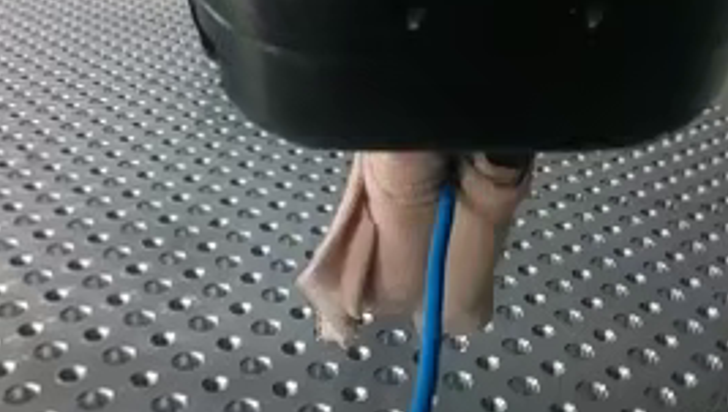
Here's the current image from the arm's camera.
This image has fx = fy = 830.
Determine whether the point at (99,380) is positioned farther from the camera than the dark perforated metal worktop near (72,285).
nope
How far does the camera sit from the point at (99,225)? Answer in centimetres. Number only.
32.2
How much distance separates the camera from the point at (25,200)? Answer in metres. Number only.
0.337
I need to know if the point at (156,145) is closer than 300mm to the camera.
nope
